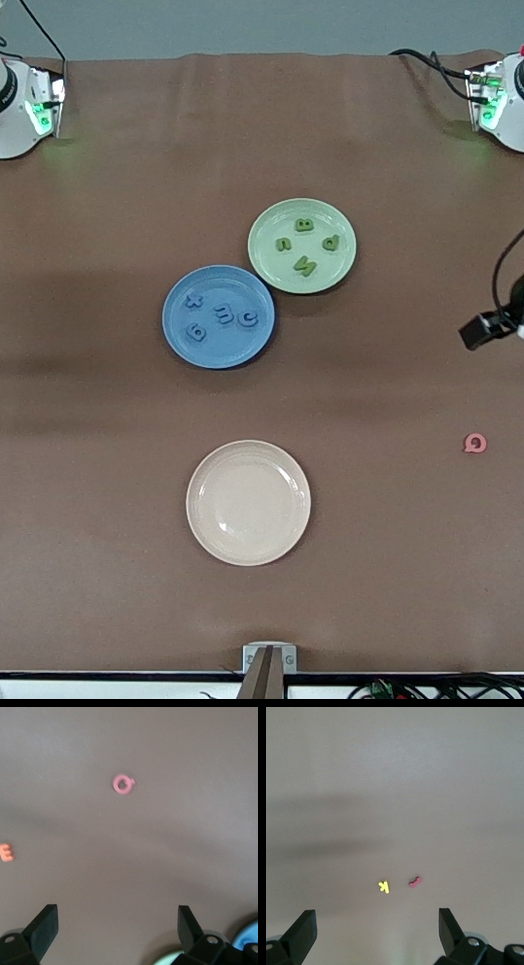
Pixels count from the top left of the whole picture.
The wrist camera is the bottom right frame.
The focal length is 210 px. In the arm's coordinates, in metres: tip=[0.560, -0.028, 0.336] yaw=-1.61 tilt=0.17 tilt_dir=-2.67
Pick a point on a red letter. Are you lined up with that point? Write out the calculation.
Red letter: pixel (415, 881)
Going straight down, the gripper lands at: (372, 824)
Error right in the picture ≈ 0.104 m
Error up in the picture ≈ -0.151 m
Picture right, in the arm's axes = (cos(yaw), sin(yaw)) = (cos(-1.61), sin(-1.61)) = (-0.039, -0.999)
Picture up, in the arm's axes = (-sin(yaw), cos(yaw)) = (0.999, -0.039)
Move = error right × picture right + error up × picture up = 0.104 × (-0.039, -0.999) + (-0.151) × (0.999, -0.039) = (-0.155, -0.098) m
Goal = tip + move = (0.560, -0.028) + (-0.155, -0.098) = (0.405, -0.126) m
Length of the move = √((-0.155)² + (-0.098)²) = 0.183 m
Lined up (within 0.02 m)? 0.183 ≥ 0.02, so no
